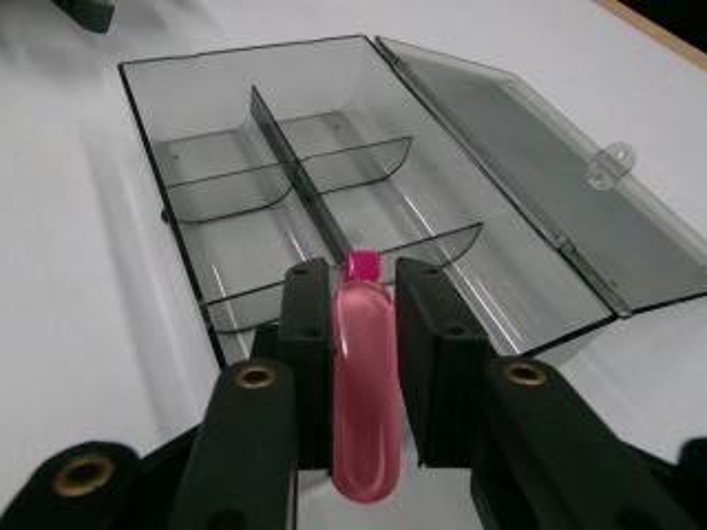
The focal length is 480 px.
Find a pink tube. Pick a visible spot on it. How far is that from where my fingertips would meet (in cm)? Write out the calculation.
Where the fingertips would meet: at (359, 292), depth ≈ 11.2 cm
Pink tube: at (365, 422), depth ≈ 8.2 cm
Ahead = object depth - fingertip depth = 8.2 - 11.2 = -3.0 cm
Right of the fingertips ≈ -0.1 cm
Down from the fingertips ≈ 2.0 cm
Distance = sqrt(ahead^2 + right^2 + down^2) = sqrt((-3.0)^2 + (-0.1)^2 + 2.0^2) = 3.6 cm
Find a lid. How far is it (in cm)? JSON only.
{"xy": [648, 266], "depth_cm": 23.3}
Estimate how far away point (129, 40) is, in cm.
29.9
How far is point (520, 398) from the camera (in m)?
0.06
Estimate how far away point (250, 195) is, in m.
0.21
